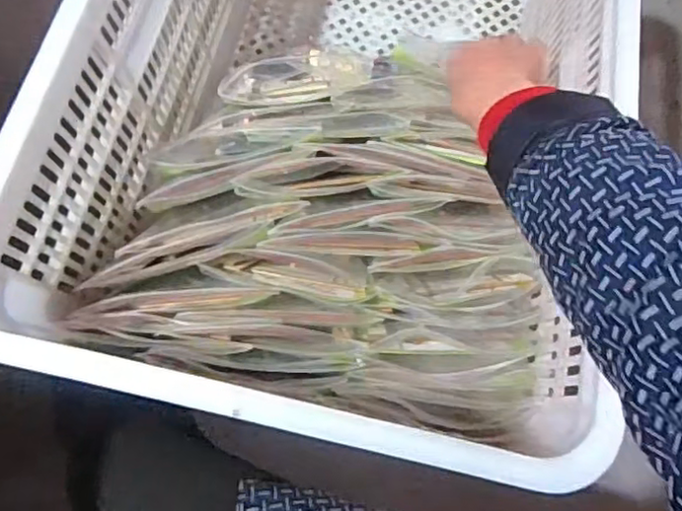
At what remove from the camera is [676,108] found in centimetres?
113.3

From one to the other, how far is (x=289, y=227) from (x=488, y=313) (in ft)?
0.579

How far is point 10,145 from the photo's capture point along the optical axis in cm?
41.5

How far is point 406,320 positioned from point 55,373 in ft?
0.825

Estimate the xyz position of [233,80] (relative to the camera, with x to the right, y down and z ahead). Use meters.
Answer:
(-0.104, -0.170, 0.582)

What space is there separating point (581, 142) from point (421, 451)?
0.675 feet

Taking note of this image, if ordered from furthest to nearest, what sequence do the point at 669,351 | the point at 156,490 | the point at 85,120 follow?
1. the point at 156,490
2. the point at 85,120
3. the point at 669,351

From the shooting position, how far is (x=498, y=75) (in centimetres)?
46.5

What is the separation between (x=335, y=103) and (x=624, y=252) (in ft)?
1.066

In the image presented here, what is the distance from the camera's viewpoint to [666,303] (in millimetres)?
295

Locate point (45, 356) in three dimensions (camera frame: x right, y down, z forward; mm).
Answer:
(-179, 57, 401)

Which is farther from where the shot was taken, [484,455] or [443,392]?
[443,392]

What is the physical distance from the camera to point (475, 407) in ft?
1.627

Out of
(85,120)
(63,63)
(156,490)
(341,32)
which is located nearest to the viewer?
(63,63)

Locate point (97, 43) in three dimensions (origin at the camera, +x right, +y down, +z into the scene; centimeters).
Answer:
(-19.2, -16.8, 47.4)

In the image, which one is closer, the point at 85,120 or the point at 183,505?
the point at 85,120

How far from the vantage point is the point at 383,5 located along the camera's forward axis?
2.568 feet

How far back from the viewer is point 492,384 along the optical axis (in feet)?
1.641

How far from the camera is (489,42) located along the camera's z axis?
0.488 meters

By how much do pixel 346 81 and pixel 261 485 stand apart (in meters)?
0.373

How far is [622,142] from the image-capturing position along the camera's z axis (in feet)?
1.194

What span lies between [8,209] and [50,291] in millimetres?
107
